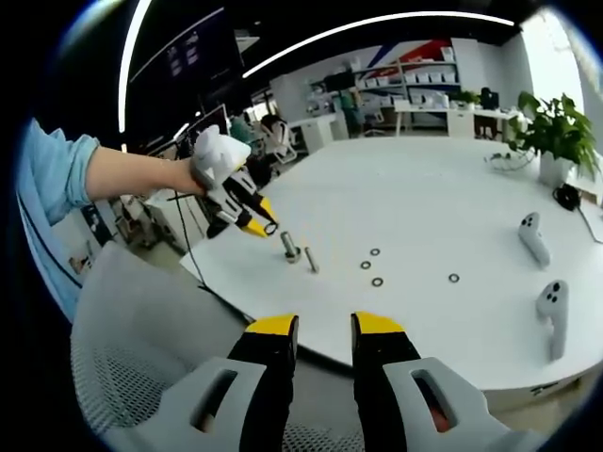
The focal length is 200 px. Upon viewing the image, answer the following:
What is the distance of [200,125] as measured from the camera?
2.527ft

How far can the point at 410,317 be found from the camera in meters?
0.25

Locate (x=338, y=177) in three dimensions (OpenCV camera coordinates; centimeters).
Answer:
(8.7, -18.6, 73.8)

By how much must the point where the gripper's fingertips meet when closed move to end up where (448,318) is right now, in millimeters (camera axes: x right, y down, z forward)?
(180, 78, 93)

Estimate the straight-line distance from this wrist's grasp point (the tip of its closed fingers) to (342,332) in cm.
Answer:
17.1

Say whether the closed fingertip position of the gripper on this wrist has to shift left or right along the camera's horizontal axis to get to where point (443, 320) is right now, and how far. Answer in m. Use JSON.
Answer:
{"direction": "right", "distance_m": 0.172}

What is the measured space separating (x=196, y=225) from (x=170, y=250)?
1008 millimetres

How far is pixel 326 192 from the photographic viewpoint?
655 mm

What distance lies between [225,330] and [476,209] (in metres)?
0.61

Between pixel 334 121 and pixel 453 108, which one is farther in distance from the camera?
pixel 334 121

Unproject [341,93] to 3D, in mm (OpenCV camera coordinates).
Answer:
(511, -2650, 3326)

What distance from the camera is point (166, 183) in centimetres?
24.9

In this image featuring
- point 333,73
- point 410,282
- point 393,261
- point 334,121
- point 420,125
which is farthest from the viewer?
point 333,73

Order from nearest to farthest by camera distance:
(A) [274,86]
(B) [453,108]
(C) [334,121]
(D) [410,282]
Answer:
(D) [410,282]
(B) [453,108]
(C) [334,121]
(A) [274,86]

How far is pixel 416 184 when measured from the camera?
0.55 meters

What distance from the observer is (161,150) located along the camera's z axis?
157.57 inches

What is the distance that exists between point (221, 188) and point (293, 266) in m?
0.21

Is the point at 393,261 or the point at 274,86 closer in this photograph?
the point at 393,261

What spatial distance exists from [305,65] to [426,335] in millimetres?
6661

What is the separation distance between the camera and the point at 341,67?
13.745 ft

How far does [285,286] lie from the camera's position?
369 millimetres

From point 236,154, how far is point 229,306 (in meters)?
0.30

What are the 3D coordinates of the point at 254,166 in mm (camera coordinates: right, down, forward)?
(-844, -837, 2592)

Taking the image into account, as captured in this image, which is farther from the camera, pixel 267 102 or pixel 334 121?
pixel 267 102

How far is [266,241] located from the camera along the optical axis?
1.696 feet

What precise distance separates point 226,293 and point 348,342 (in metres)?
0.28

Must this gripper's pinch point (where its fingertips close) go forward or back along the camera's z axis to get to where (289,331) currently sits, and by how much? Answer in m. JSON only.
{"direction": "back", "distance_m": 0.040}
